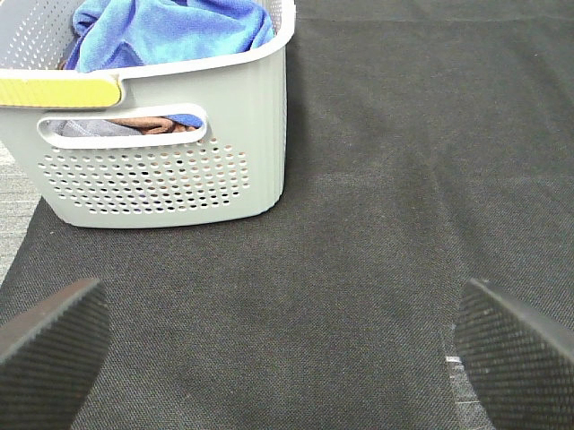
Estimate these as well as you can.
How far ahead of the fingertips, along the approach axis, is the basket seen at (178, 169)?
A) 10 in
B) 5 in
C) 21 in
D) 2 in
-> A
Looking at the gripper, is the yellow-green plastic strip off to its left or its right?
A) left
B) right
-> A
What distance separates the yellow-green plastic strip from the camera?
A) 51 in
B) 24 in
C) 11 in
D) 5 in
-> C
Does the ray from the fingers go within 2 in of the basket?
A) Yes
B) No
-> B
